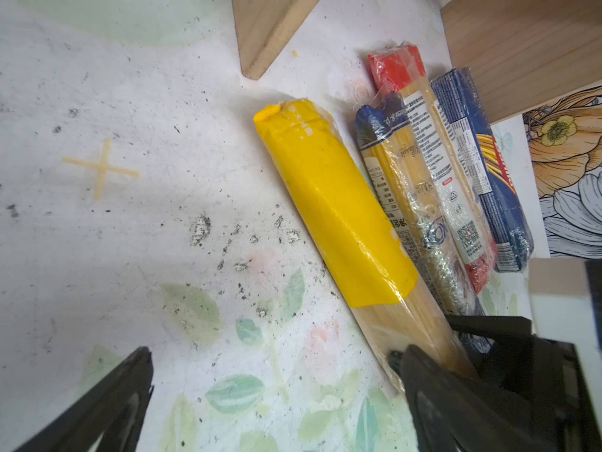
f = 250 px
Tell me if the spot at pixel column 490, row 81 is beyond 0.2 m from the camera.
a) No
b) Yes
b) Yes
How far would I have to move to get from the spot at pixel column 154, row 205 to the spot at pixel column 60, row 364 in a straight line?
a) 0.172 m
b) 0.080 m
b) 0.080 m
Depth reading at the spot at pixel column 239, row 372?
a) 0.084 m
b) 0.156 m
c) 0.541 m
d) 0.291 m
b) 0.156 m
